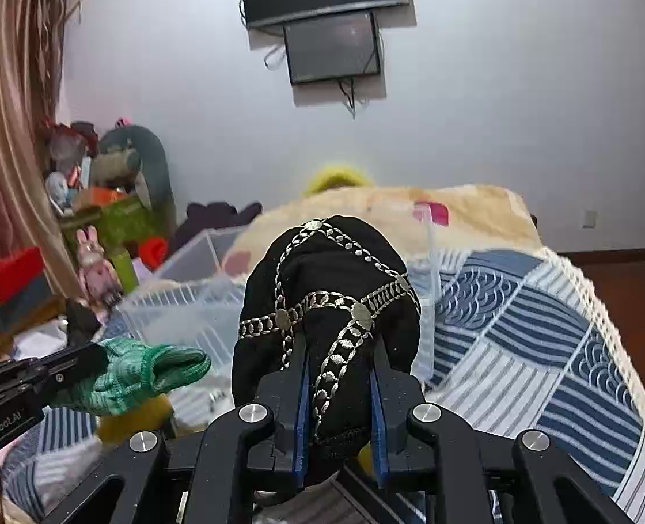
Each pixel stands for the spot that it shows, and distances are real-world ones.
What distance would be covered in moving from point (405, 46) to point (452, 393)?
4.981 ft

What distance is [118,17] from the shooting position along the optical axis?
4.672 feet

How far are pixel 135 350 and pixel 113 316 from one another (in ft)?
0.98

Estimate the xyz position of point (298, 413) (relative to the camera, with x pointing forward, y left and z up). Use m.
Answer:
(0.081, 0.006, -0.037)

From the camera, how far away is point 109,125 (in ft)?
5.62

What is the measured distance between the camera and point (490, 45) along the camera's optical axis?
1218 millimetres

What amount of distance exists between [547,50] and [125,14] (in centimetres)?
218.3

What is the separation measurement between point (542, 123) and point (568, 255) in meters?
0.70

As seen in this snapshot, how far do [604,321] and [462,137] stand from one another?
140.4 centimetres

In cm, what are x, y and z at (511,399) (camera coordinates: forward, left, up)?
(19.3, -12.0, -8.8)

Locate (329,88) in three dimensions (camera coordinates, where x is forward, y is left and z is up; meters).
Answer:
(1.457, -0.028, 0.772)

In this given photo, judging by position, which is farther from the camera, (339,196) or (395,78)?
(395,78)

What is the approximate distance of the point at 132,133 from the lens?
1614 millimetres

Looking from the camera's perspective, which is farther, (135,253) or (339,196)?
(135,253)

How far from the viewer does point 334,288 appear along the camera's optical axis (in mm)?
117

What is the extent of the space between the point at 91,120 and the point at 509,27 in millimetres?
2311

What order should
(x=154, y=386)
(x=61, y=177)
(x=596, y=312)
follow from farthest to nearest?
(x=61, y=177)
(x=596, y=312)
(x=154, y=386)

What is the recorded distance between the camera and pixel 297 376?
0.10m

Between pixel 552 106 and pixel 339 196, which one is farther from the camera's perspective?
pixel 552 106

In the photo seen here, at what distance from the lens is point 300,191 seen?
1.70 meters

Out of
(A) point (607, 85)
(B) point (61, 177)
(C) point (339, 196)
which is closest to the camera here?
(C) point (339, 196)

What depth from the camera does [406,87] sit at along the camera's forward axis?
4.556 feet

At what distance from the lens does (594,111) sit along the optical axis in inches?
47.60
